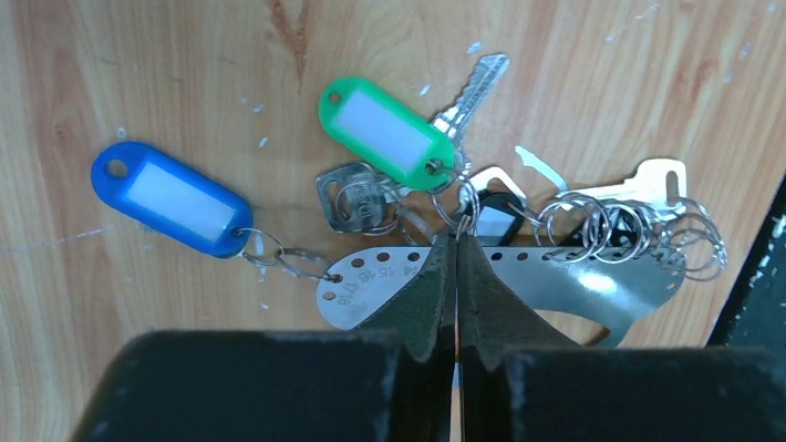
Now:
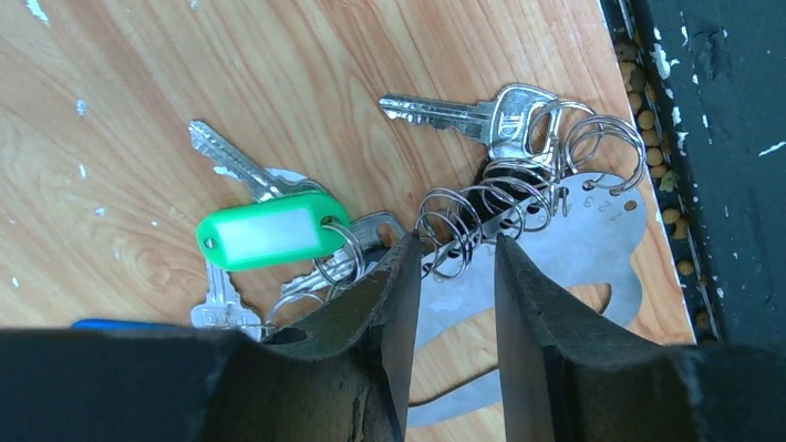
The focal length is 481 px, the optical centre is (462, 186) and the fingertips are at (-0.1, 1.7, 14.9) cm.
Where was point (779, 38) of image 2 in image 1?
out of view
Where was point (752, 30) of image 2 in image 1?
out of view
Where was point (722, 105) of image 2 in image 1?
[785, 267]
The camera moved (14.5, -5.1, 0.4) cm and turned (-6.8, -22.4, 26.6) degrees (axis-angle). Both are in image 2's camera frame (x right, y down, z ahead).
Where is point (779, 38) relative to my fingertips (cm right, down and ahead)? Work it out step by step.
Same point in image 1: out of view, so can't triangulate
Depth by eye ≈ 13.8 cm
Right of the camera = (x - centre x) * depth / focal length = (779 - 462) * 13.8 / 481 = 9.1 cm
Down from the camera = (y - centre y) * depth / focal length = (38 - 186) * 13.8 / 481 = -4.2 cm
From the fingertips = (right, down, depth) - fingertips = (9.1, -4.2, 13.8) - (-0.1, 1.7, 14.9) = (9.2, -5.9, -1.1) cm
If I closed now, would that point be between the fingertips? no
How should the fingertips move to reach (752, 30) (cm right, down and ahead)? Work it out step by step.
Same point in image 1: out of view, so can't triangulate
Depth by eye ≈ 13.7 cm
Right of the camera ≈ 8.4 cm
Down from the camera ≈ -4.5 cm
From the fingertips = (right, down, depth) - fingertips = (8.4, -4.5, 13.7) - (-0.1, 1.7, 14.9) = (8.5, -6.2, -1.2) cm
If I closed now, would that point be between the fingertips? no
